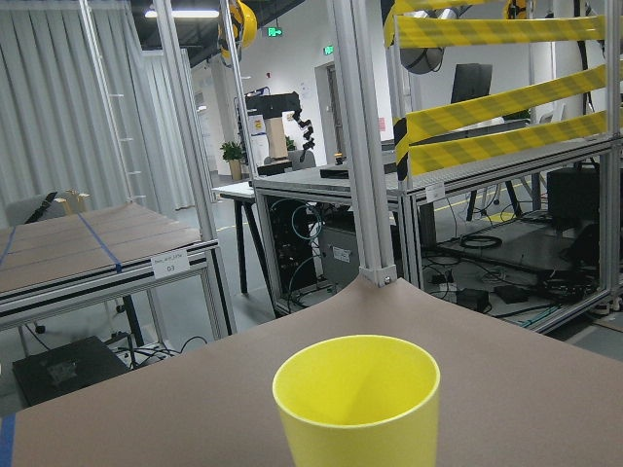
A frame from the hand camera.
Comparing how far the surface at column 172, row 268 and the surface at column 271, row 262 are from the camera, the farther is the surface at column 271, row 262.
The 3D distance between the surface at column 292, row 264 and the surface at column 374, row 381 comes to 2318 millimetres.
A string stretched from the surface at column 172, row 268 to the surface at column 271, row 262 would measure 1421 millimetres.
The depth at the surface at column 370, row 106 is 490 millimetres.
From the lens, the surface at column 420, row 152 is about 1410 millimetres away.
